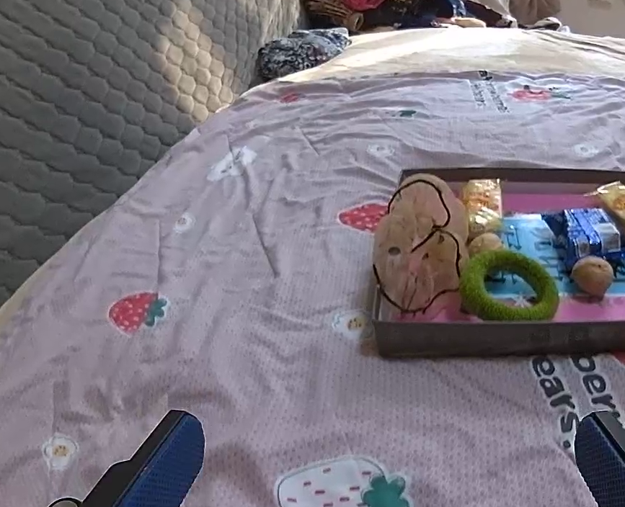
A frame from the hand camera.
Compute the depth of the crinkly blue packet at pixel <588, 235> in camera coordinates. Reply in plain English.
The distance between the lens and the crinkly blue packet at pixel <588, 235> is 13.1 in.
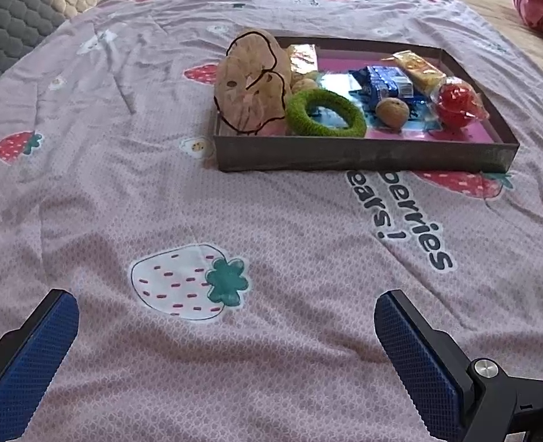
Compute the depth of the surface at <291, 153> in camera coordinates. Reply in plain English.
The distance between the lens and the surface at <291, 153> is 11.7 in.
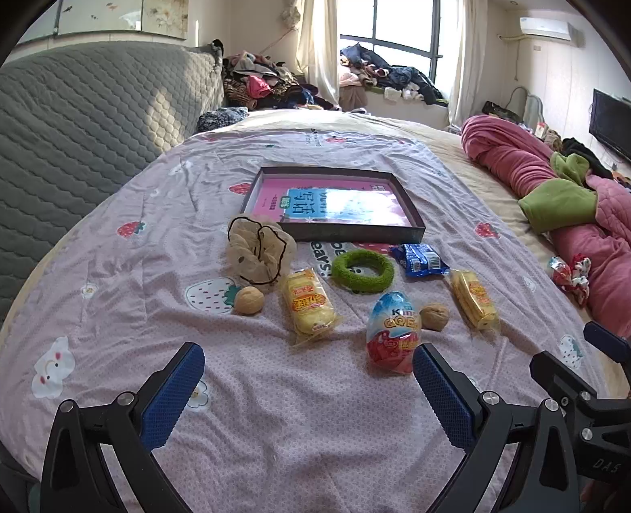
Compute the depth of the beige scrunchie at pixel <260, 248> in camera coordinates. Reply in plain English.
The distance between the lens and the beige scrunchie at pixel <260, 248> is 12.7 in.
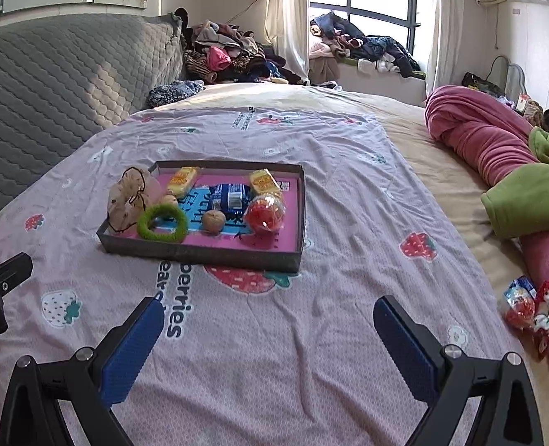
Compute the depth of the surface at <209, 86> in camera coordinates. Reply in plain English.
The distance between the lens and the surface at <209, 86> is 57.3 in.
